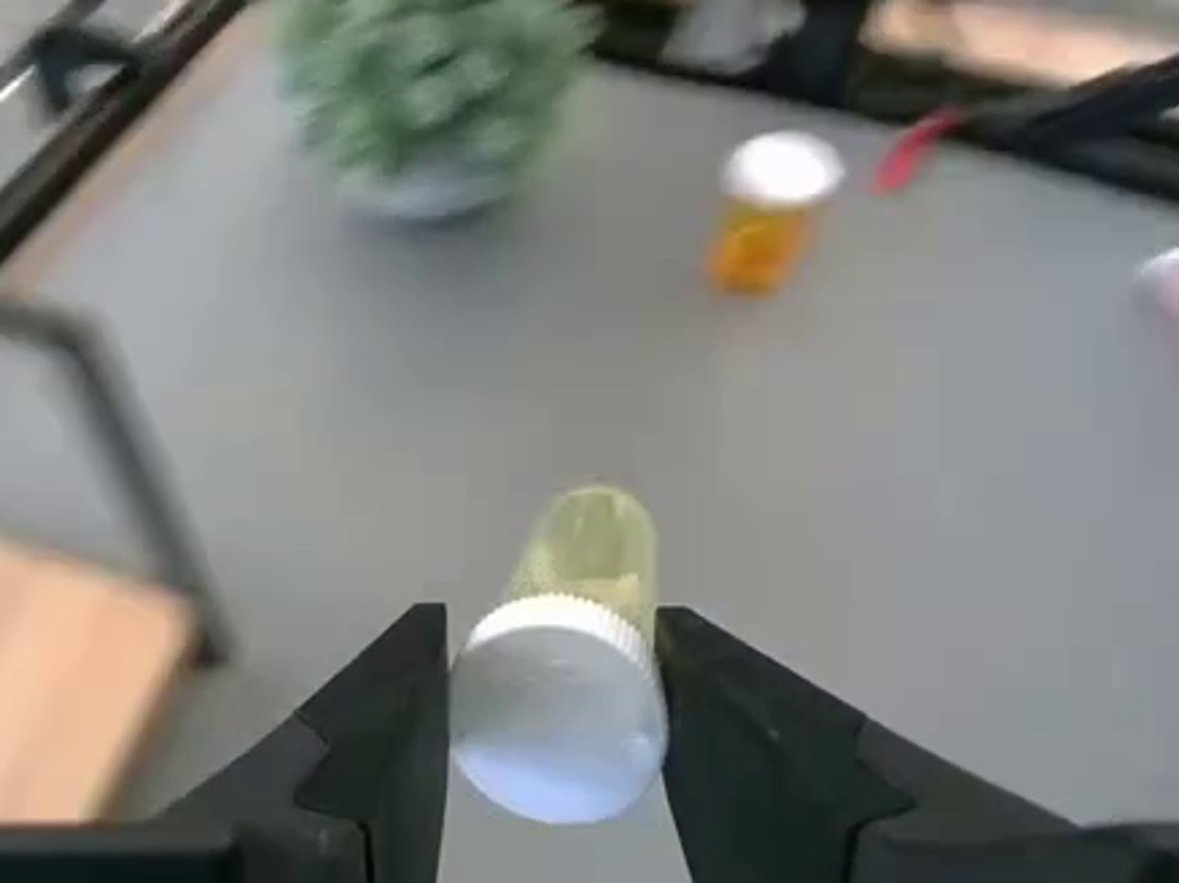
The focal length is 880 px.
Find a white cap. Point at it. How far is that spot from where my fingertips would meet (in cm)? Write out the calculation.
Where the fingertips would meet: at (554, 644), depth ~ 11.0 cm
White cap: at (558, 714), depth ~ 9.8 cm
Forward = object depth - fingertip depth = 9.8 - 11.0 = -1.2 cm
Right of the fingertips ~ -0.1 cm
Down from the fingertips ~ 0.6 cm
Total distance = sqrt(forward**2 + right**2 + down**2) = sqrt((-1.2)**2 + (-0.1)**2 + 0.6**2) = 1.3 cm
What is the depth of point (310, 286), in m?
0.433
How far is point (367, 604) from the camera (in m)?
0.344
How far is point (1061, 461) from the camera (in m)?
0.397
